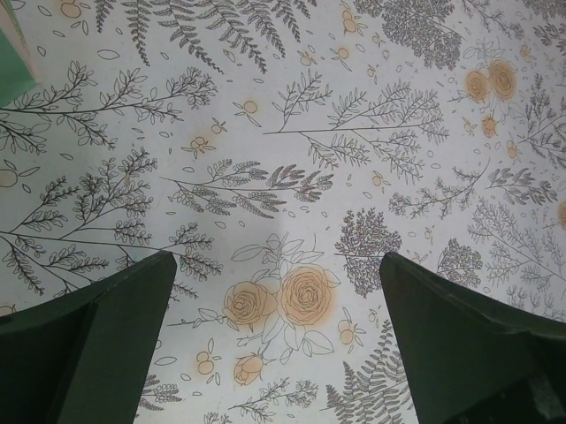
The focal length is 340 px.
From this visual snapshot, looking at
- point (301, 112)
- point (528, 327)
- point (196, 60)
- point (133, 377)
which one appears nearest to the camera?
point (528, 327)

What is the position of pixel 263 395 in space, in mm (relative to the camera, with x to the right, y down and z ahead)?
(-14, 110, 210)

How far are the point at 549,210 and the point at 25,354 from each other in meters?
0.430

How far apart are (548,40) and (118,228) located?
46.2 centimetres

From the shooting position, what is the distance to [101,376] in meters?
0.091

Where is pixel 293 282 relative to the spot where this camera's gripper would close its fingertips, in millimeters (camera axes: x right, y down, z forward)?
(9, 24, 74)

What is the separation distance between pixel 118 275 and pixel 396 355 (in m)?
0.215

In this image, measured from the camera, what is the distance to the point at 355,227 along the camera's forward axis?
24.6cm

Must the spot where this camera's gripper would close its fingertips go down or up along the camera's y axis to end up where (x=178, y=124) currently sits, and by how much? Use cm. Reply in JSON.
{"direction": "up", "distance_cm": 7.2}

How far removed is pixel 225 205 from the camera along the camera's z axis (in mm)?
207

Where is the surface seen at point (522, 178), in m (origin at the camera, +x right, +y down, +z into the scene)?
(0.232, -0.037, 0.333)

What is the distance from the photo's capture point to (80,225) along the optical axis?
17.4cm

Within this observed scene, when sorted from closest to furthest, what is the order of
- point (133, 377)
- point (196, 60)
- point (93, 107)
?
point (133, 377) < point (93, 107) < point (196, 60)

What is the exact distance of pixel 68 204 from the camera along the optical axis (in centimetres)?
17.3

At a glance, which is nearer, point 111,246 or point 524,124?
point 111,246

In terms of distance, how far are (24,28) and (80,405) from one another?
0.601ft

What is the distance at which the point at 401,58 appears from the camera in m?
0.275

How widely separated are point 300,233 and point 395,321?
10.4 cm

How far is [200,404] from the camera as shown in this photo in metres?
0.194

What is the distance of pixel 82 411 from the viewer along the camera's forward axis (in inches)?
3.25

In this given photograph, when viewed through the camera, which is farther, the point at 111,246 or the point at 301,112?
the point at 301,112

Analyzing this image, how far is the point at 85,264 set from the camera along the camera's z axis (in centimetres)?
17.4

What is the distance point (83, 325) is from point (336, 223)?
18.0 cm

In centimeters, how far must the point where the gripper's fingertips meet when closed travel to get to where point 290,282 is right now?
7.7

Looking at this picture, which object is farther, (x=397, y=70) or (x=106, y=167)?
(x=397, y=70)

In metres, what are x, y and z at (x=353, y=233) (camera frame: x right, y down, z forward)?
(0.048, 0.012, 0.245)

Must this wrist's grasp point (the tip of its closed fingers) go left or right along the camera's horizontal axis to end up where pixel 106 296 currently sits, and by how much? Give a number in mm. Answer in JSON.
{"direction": "left", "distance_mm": 45}
